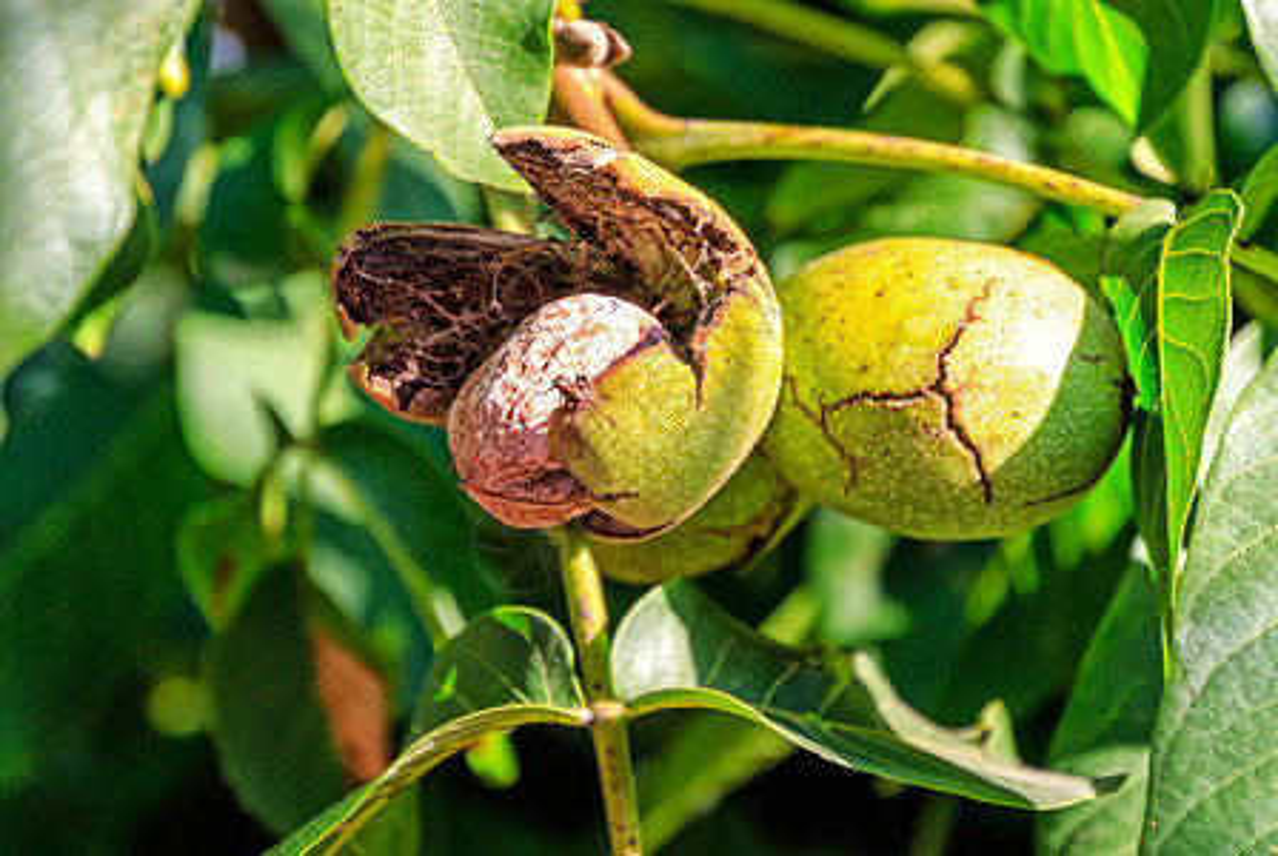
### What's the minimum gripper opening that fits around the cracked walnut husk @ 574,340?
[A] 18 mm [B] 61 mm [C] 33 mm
[B]

